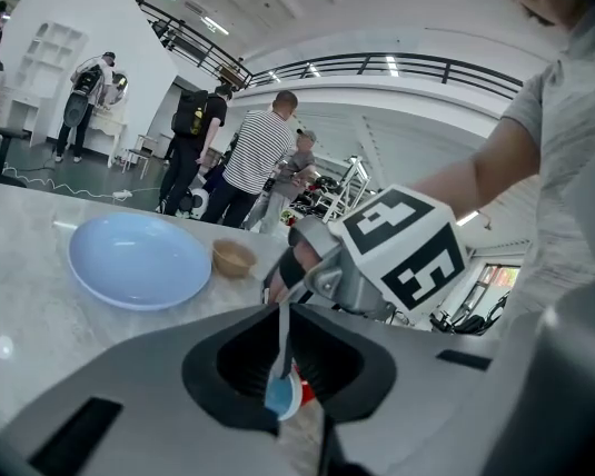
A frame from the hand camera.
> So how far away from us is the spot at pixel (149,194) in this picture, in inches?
about 73.2 inches
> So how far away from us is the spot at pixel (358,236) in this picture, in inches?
about 4.4 inches
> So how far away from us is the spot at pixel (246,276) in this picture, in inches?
about 15.6 inches
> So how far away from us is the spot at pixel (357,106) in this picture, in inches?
about 67.6 inches
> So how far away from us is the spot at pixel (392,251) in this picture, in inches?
about 3.6 inches
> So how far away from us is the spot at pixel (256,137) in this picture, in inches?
about 42.3 inches
